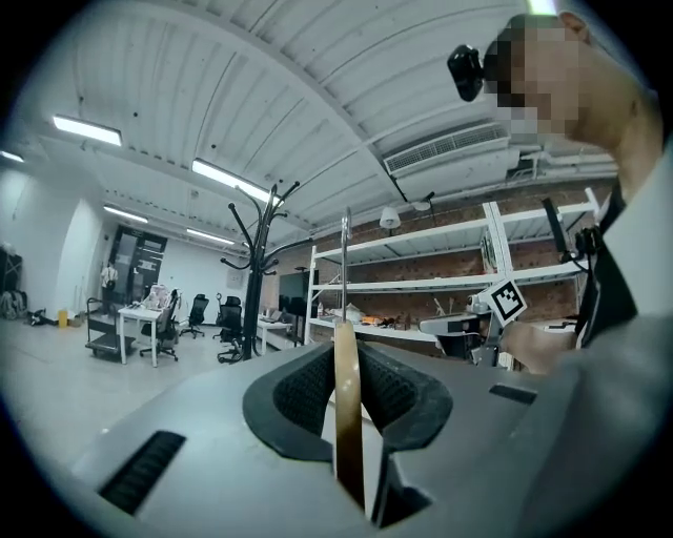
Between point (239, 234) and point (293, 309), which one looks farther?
point (239, 234)

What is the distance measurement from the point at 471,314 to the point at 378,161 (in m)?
1.738

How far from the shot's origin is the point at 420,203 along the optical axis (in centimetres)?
138.0

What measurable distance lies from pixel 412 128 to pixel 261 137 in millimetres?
1602

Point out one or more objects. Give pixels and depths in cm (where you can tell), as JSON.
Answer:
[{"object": "hanger", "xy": [347, 421]}, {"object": "rack", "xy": [258, 278], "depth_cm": 54.8}]

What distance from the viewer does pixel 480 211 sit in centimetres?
143.5

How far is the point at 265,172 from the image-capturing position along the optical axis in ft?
6.258

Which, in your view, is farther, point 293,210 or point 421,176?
point 293,210

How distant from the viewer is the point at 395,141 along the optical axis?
54.77 inches

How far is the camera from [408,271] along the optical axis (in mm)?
1907

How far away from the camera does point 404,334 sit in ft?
3.916

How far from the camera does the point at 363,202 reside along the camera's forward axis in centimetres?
252.2

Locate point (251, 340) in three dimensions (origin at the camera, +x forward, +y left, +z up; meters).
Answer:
(0.493, 0.306, -0.262)

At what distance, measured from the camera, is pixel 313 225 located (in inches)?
135.81

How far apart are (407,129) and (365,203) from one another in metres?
1.379

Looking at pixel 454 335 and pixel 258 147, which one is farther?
pixel 258 147

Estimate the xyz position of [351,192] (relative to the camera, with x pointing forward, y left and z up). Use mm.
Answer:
(2312, -206, 1152)

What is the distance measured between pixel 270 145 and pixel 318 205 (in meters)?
1.329
